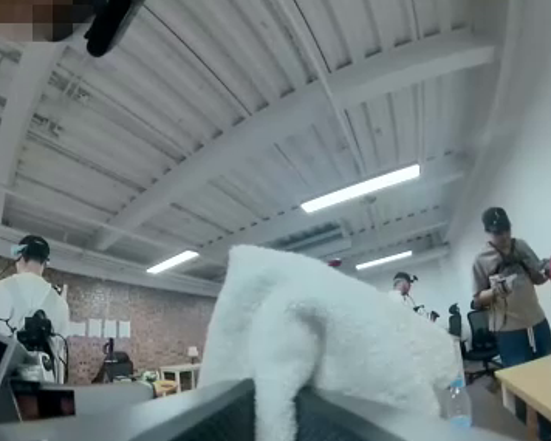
1. Which object, the spot at pixel column 435, row 274 or the spot at pixel column 266, row 186, has more distance to the camera?
spot at pixel column 435, row 274
2. Between the spot at pixel column 65, row 178 and the spot at pixel column 232, row 85, what's closest to the camera?
spot at pixel column 232, row 85
3. Guess how far the spot at pixel column 434, row 282 is from the lens. (Unit: metres) A rough figure will do. Digits only.
4.3
4. Give me the depth of the spot at pixel column 331, row 98. (Unit: metres) A rough figure will do. Digits only.
1.5
5. Looking at this photo, what's the depth of the spot at pixel column 390, row 270? (Unit: metres) A rough figure will do. Digits only.
4.8
